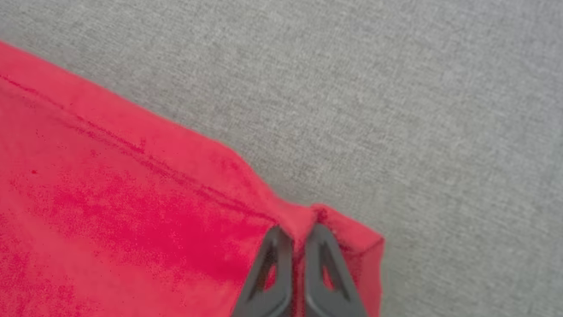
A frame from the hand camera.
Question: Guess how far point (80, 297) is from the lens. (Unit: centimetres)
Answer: The camera is separated from point (80, 297) by 16.1 cm.

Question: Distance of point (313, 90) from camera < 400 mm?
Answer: Yes.

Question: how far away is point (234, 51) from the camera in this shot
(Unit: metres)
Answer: The estimated depth of point (234, 51) from the camera is 0.197 m.

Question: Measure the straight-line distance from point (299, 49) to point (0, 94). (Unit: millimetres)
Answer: The vector from point (299, 49) to point (0, 94) has a length of 136 mm.

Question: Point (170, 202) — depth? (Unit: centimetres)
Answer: Point (170, 202) is at a depth of 17.0 cm.

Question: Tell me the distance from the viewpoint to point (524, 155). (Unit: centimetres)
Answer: Point (524, 155) lies at roughly 17.5 cm from the camera.

